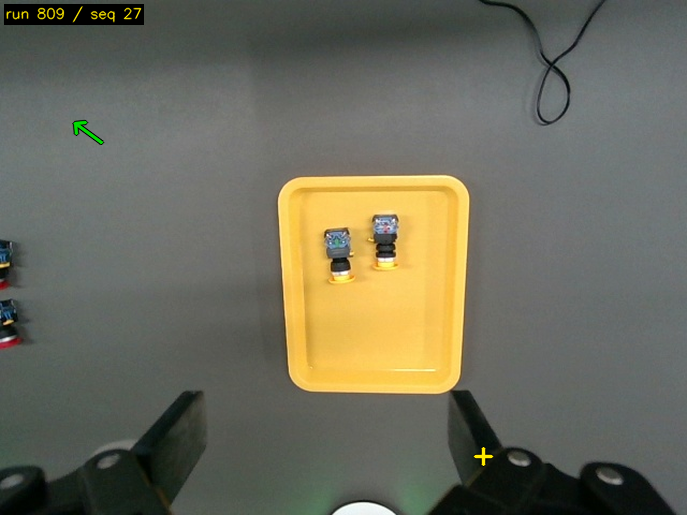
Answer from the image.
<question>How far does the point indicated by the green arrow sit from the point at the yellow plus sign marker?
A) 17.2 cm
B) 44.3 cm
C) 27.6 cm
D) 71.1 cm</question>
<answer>D</answer>
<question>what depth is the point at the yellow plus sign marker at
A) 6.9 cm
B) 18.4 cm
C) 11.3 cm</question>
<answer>C</answer>
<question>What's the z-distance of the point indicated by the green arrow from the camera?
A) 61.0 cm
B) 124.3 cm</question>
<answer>A</answer>
